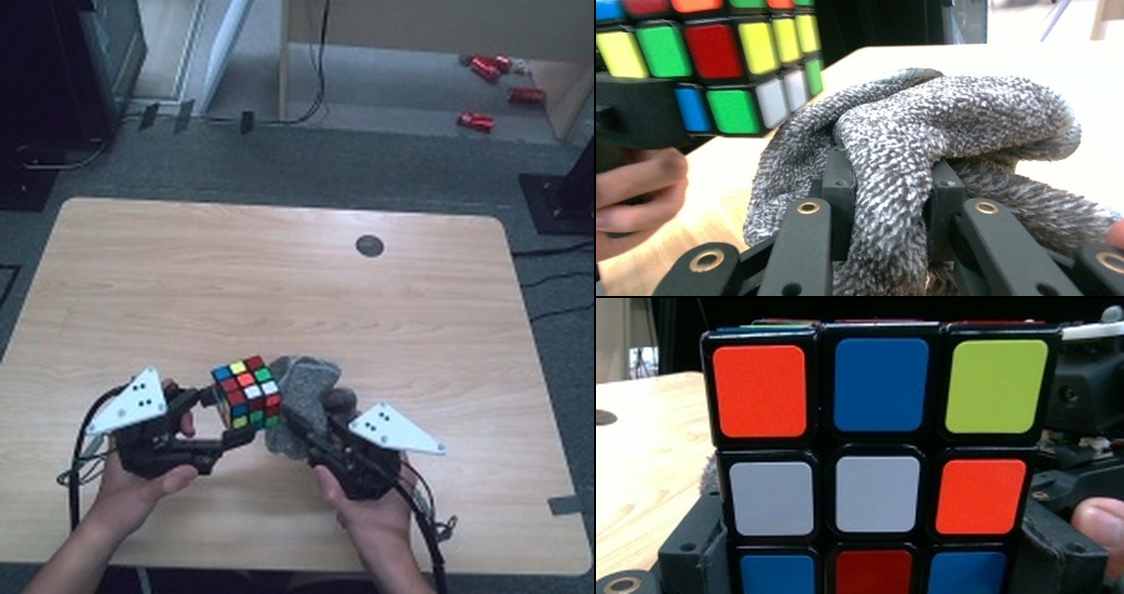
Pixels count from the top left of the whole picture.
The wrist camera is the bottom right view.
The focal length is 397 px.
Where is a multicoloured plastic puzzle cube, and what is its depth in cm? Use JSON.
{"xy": [876, 472], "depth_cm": 7.7}
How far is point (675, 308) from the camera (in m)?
1.349
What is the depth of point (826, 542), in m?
0.086
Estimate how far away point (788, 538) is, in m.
0.084
